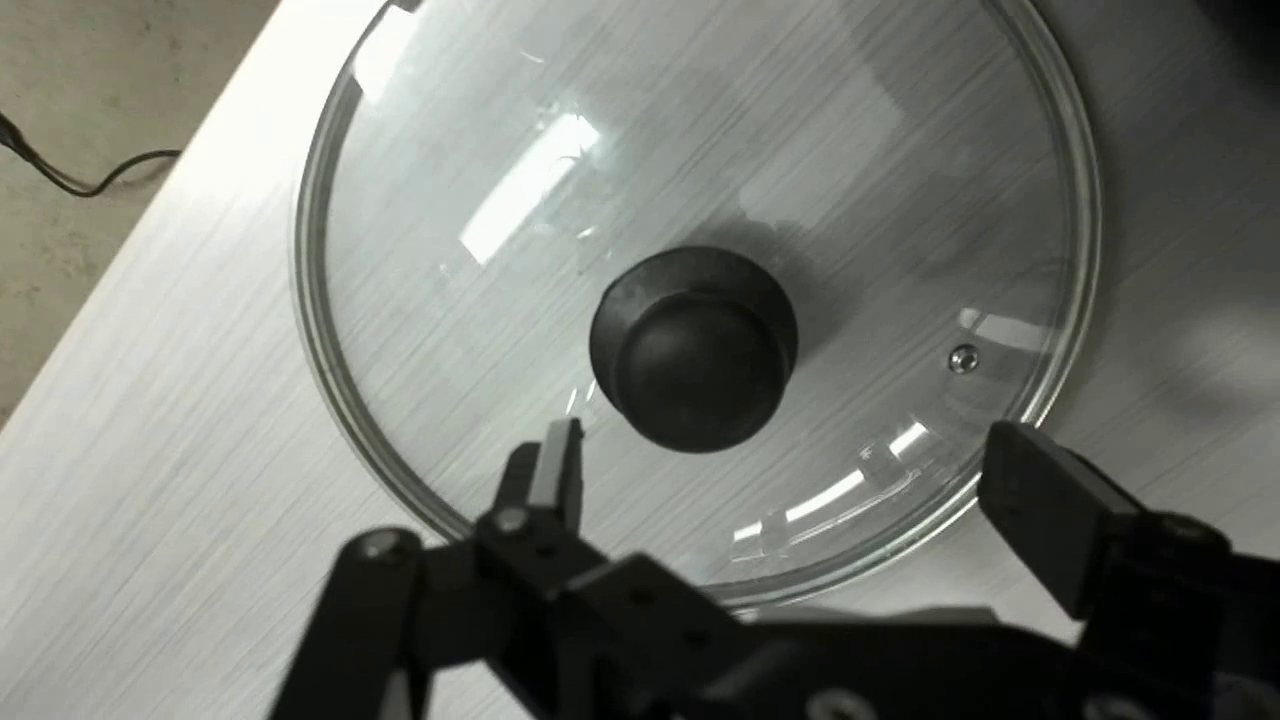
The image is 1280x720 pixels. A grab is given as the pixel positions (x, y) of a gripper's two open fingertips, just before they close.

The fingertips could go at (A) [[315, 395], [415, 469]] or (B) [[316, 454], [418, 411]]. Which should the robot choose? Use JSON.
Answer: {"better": "B", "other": "slips"}

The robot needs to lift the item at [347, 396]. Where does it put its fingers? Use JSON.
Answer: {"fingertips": [[333, 449], [400, 416]]}

